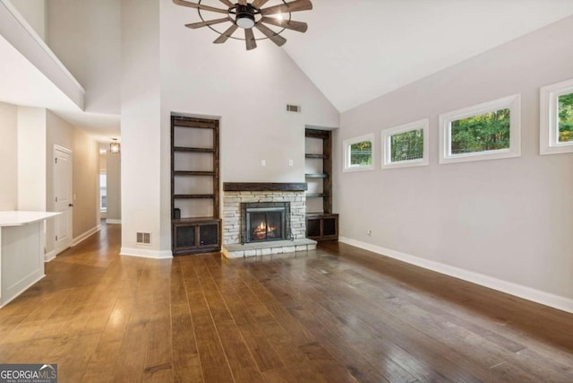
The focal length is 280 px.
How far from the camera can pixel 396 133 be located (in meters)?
5.32

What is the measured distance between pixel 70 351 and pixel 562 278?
15.8ft

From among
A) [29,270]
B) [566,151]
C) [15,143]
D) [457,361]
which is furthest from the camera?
[15,143]

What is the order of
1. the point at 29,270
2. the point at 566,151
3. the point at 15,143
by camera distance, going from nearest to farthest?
the point at 566,151, the point at 29,270, the point at 15,143

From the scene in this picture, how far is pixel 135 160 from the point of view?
17.5 ft

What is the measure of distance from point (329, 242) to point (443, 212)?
2.88 meters

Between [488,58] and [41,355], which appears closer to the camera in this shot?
[41,355]

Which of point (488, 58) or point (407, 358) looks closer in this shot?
point (407, 358)

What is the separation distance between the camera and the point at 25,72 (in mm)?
3408

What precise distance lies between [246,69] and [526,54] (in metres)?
4.59

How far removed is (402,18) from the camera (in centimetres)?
404

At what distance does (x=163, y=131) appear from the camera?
17.5 feet

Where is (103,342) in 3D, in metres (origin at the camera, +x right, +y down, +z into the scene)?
(-1.54, 1.27, 2.40)

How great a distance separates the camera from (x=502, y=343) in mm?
2420

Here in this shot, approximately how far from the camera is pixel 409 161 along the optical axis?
16.6ft

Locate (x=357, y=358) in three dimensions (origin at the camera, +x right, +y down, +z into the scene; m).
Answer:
(0.55, 1.28, 2.20)

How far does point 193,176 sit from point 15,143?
9.56 feet

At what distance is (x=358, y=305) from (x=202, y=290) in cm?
194

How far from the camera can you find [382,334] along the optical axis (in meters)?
2.56

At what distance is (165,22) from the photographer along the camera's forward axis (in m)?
5.27

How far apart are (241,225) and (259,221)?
1.36 ft

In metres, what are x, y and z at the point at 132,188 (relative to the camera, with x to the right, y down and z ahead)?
(-2.91, -0.05, 5.38)

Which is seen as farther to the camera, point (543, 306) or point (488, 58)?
point (488, 58)
